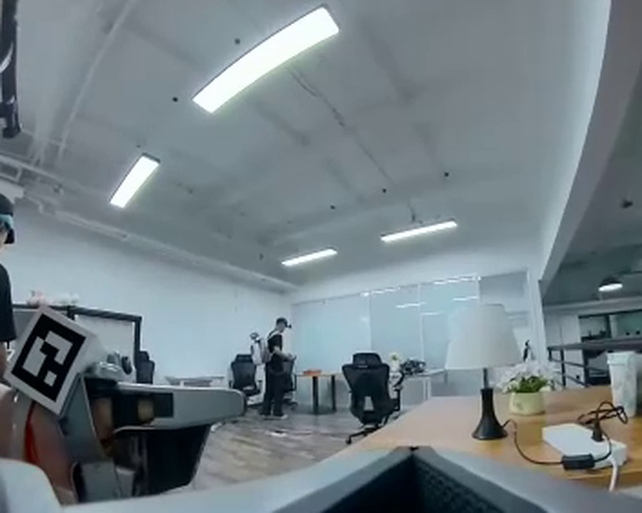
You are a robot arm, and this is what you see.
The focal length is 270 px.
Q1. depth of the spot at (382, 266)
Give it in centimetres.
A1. around 537.3 cm

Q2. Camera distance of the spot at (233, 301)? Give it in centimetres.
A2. around 579.7 cm

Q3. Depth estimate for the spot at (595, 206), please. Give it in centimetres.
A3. around 299.9 cm

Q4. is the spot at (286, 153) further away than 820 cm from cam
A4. no

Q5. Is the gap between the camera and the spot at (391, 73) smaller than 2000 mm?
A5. no

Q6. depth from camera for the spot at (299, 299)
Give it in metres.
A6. around 6.381 m

